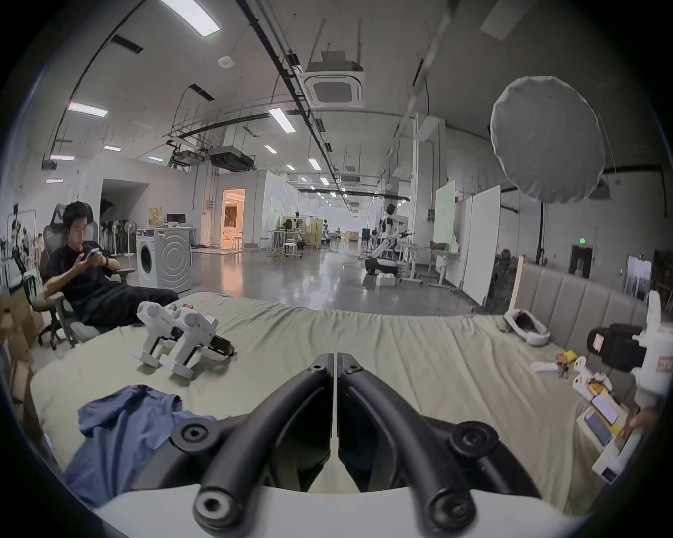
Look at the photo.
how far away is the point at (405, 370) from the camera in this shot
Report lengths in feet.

Maybe 1.8 ft.

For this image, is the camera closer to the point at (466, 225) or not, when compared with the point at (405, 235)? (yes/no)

yes

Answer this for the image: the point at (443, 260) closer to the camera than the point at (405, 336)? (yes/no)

no

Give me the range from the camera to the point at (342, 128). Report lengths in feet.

Somewhere near 18.5 ft.

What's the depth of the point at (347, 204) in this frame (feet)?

I'd say 22.5 ft.

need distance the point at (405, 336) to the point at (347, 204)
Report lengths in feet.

Best guess: 21.8 ft.

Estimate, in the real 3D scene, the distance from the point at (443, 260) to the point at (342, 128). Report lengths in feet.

Around 17.4 ft, point to point.

